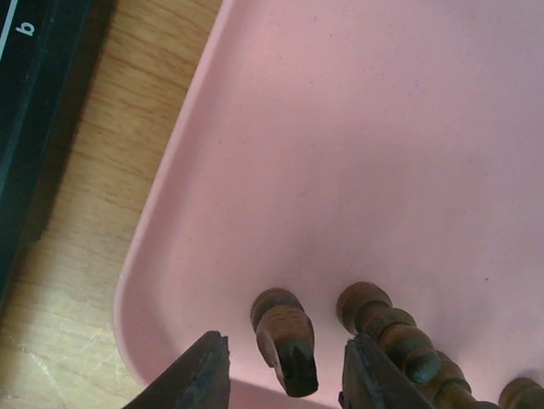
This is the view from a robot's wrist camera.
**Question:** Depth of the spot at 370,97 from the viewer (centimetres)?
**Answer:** about 12.1 cm

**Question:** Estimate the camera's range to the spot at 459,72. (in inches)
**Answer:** about 4.9 in

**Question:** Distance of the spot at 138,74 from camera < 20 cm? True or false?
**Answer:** true

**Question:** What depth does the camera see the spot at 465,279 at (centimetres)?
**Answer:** about 13.1 cm

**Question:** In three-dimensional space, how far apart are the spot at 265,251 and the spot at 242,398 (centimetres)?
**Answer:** about 4.7 cm

